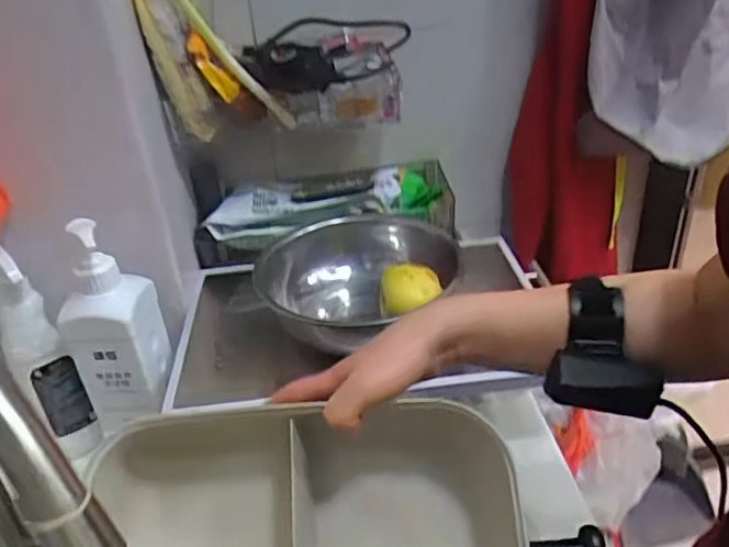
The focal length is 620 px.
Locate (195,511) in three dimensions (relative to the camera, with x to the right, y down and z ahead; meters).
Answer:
(-0.139, 0.196, 0.512)

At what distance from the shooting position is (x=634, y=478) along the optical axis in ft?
3.358

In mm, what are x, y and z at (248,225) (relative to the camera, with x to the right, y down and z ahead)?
(-151, -62, 810)

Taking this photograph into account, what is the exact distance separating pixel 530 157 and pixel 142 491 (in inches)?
25.31

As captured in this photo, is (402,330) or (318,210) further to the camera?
(318,210)

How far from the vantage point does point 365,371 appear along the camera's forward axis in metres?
0.410

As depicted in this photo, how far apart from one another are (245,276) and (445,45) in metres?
0.406

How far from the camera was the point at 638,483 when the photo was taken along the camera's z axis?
40.28 inches

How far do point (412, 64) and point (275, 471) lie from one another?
21.50 inches

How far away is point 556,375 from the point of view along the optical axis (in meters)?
0.400

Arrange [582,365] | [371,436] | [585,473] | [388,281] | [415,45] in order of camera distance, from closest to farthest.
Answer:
[582,365] → [371,436] → [388,281] → [415,45] → [585,473]

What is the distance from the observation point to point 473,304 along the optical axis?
0.437 meters

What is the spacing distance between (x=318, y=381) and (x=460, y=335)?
0.357 feet

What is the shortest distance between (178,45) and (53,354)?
0.356m

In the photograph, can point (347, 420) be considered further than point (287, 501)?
No

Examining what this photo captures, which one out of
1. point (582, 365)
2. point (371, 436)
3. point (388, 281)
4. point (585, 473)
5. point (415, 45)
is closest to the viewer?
point (582, 365)

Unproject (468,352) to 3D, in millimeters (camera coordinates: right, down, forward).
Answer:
(73, 56, 439)

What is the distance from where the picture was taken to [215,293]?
0.832 m

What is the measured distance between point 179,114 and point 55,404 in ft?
1.156

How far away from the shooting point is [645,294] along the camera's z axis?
1.377 ft

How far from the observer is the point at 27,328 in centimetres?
63.5

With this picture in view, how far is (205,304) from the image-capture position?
832 mm

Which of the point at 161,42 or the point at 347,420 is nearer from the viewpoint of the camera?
the point at 347,420
